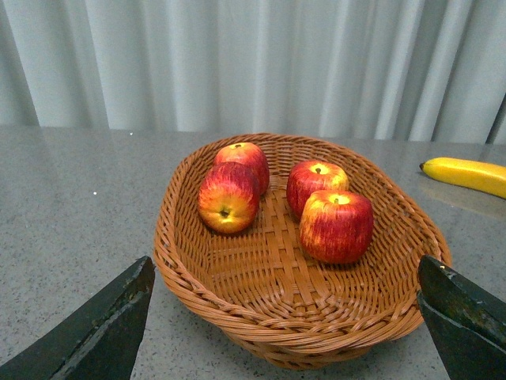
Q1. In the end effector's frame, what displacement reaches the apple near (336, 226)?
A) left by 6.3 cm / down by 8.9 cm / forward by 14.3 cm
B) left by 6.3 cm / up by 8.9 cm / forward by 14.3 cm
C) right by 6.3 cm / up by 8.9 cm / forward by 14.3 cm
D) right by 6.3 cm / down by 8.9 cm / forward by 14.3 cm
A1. D) right by 6.3 cm / down by 8.9 cm / forward by 14.3 cm

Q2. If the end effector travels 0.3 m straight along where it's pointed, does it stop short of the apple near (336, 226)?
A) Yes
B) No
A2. B) No

